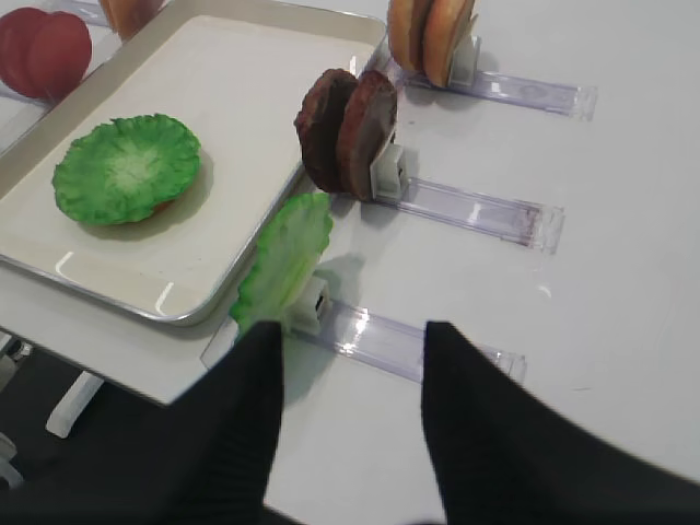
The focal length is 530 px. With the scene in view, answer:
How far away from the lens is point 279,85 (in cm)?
52.0

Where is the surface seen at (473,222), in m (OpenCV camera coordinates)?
(0.089, -0.017, 0.399)

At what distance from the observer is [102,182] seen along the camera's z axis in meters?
0.431

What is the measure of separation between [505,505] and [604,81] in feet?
1.634

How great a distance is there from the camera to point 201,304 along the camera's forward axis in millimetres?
347

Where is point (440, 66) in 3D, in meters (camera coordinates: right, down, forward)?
(0.074, -0.152, 0.455)

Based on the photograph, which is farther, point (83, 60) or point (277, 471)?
point (83, 60)

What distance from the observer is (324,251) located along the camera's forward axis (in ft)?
1.306

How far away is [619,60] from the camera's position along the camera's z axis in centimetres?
49.6

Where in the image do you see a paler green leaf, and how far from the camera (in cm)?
(284, 263), 29.5 cm

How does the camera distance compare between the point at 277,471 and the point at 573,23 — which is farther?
the point at 573,23

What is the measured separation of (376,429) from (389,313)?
77 millimetres

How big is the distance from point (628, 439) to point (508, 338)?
8.4 centimetres

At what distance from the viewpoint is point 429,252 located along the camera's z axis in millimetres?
387

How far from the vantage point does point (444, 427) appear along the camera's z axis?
0.100 m

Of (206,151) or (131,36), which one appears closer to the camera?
(206,151)

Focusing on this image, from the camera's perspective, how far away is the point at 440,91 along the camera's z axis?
1.625 feet

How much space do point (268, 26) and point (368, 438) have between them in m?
0.452
